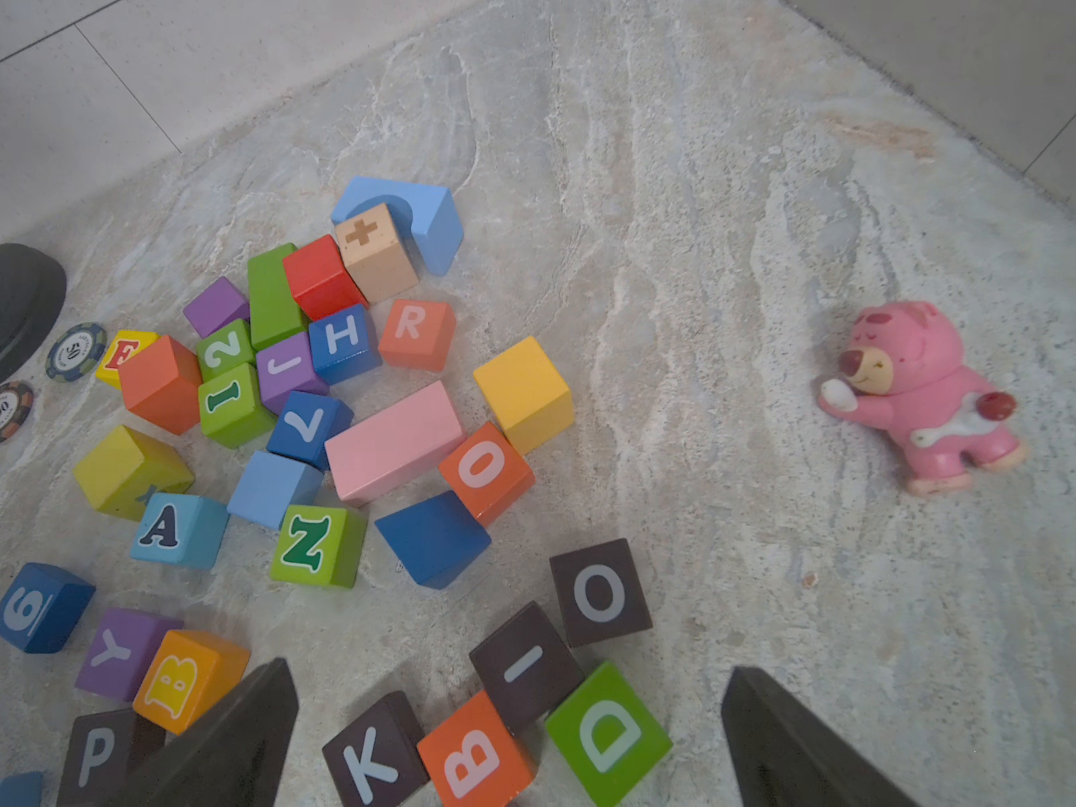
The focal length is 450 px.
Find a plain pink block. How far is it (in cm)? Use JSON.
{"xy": [399, 444], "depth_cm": 20.2}
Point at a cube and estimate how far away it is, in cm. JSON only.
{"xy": [609, 738], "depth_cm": 14.7}
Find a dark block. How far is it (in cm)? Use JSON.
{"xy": [596, 575], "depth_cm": 16.6}
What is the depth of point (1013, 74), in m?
0.247
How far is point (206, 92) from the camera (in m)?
0.365
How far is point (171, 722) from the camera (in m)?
0.173
